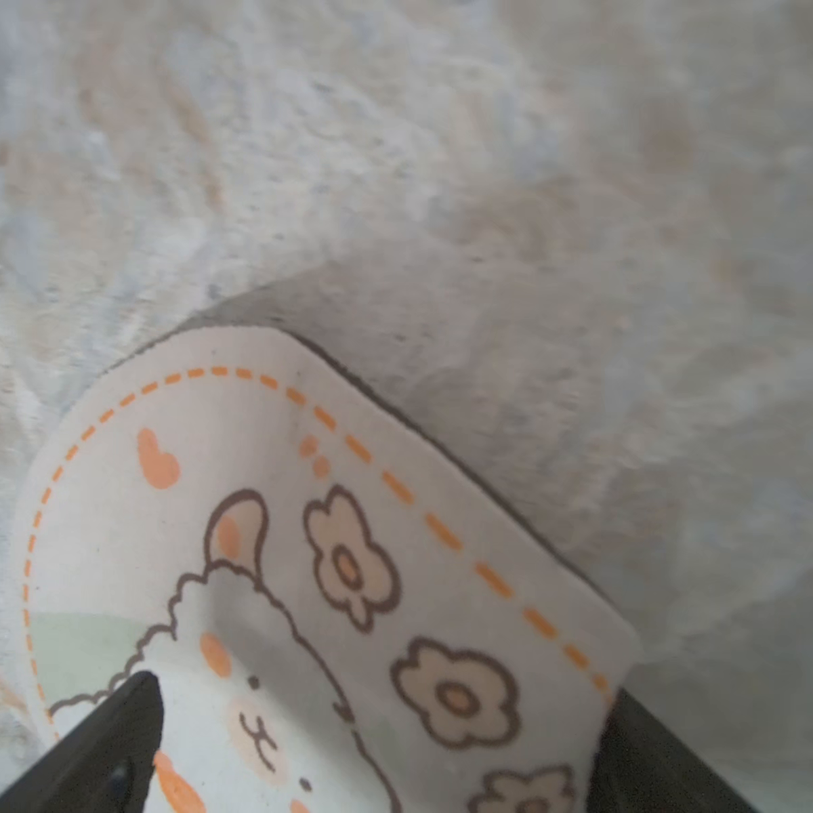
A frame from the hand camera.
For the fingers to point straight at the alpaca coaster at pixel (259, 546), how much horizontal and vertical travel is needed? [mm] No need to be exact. 23 millimetres left, then 24 millimetres up
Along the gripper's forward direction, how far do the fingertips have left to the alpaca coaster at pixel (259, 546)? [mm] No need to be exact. 11 millimetres
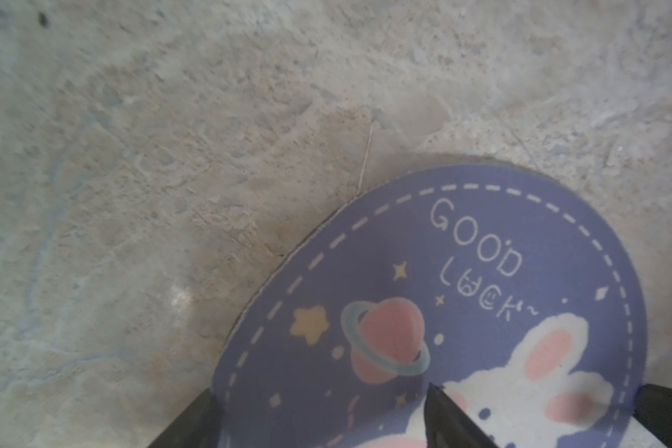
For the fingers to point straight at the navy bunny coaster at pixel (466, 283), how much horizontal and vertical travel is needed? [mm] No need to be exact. 44 millimetres right, then 34 millimetres up
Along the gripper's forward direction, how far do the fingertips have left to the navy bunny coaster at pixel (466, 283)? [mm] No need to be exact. 10 millimetres
